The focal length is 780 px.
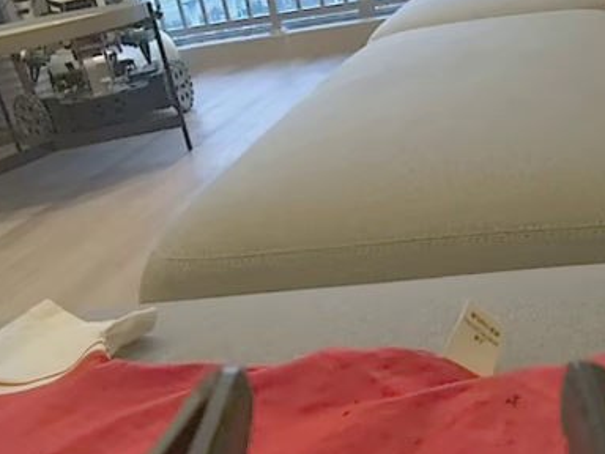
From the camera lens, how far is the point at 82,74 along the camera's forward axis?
314.2 centimetres

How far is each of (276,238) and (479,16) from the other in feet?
3.516

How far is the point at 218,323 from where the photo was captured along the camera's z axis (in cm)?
47.5

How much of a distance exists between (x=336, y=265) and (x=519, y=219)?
0.164 m

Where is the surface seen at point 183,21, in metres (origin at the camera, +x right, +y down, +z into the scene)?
(-0.614, -1.076, 4.255)

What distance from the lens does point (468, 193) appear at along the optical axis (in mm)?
686

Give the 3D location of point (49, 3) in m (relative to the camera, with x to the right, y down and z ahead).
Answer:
(-0.900, -0.799, 2.959)

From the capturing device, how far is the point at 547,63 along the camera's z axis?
1.046 meters

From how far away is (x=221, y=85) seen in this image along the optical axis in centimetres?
347.3

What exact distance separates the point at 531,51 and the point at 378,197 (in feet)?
1.769

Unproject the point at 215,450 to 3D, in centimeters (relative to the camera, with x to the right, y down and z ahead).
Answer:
(-1.0, 2.7, 9.6)

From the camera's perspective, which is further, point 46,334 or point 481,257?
point 481,257

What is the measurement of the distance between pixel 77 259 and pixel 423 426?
1595mm

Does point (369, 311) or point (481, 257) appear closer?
point (369, 311)

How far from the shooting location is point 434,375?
0.336 m

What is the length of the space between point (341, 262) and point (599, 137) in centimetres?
27.6

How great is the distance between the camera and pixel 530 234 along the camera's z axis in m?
0.648

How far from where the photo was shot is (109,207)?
213.8cm

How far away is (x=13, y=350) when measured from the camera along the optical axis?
49.6 cm

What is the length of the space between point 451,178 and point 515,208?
0.070 metres
